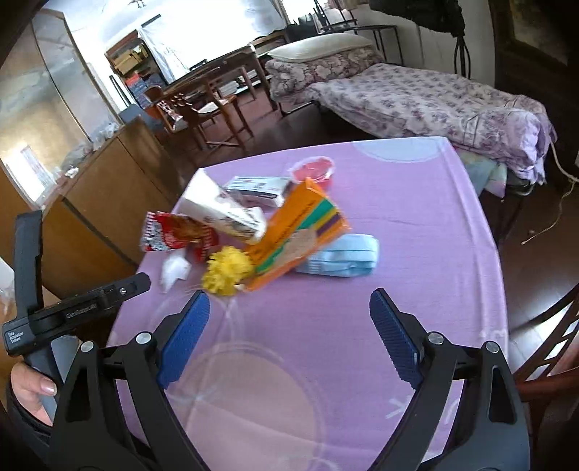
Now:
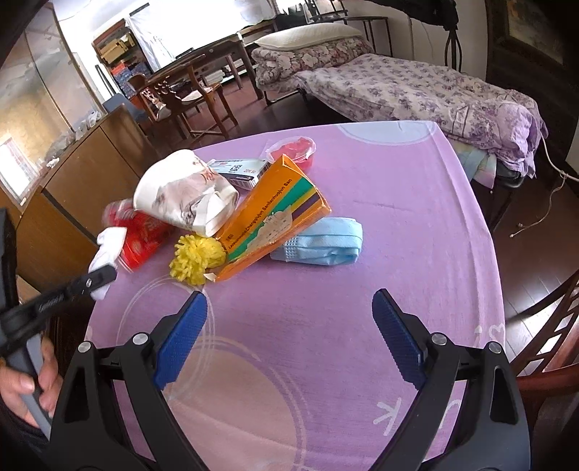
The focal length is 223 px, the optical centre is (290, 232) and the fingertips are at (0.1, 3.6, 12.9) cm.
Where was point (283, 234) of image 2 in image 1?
[309, 250]
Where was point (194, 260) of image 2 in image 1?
[227, 275]
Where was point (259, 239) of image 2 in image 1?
[286, 254]
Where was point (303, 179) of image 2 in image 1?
[325, 201]
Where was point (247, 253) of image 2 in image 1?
[275, 266]
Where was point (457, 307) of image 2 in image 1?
[462, 313]
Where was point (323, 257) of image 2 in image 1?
[344, 270]
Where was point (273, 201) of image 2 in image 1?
[298, 220]
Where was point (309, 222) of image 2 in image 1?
[332, 239]
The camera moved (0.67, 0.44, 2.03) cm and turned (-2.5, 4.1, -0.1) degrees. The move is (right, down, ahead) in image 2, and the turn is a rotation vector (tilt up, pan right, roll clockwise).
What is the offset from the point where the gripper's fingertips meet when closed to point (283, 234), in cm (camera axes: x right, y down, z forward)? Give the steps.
Match in image 1: (309, 250)
Lens distortion: small
Without the rotation = (309, 250) rotated by (2.5, -4.1, 0.1) degrees = (293, 240)
Shift in x = 293 - 283 = 10 px
Pixels from centre = 293 - 290 = 3 px
Depth = (focal length * move right - pixels from centre * move ahead) / shift = (223 * 0.67 - 3 * 2.03) / 10 = (149.41 - 6.09) / 10 = 143.32 / 10 = 14.3 cm
Right of the camera = (x - centre x) * depth / focal length = (283 - 290) * 14.3 / 223 = -0.4 cm
Down from the camera = (y - centre y) * depth / focal length = (234 - 232) * 14.3 / 223 = 0.1 cm
From the fingertips = (right, down, depth) - fingertips = (-0.4, 0.1, 14.3) - (0.1, 3.6, 12.9) = (-0.5, -3.5, 1.4) cm
Between the fingers? no
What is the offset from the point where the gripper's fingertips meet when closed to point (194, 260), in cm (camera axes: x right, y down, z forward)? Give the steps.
Match in image 1: (227, 275)
Lens distortion: too large to triangulate
Depth by eye ≈ 17.7 cm
Right of the camera ≈ -8.2 cm
Down from the camera ≈ 2.4 cm
From the fingertips = (right, down, depth) - fingertips = (-8.2, 2.4, 17.7) - (0.1, 3.6, 12.9) = (-8.3, -1.2, 4.8) cm
Between the fingers? no
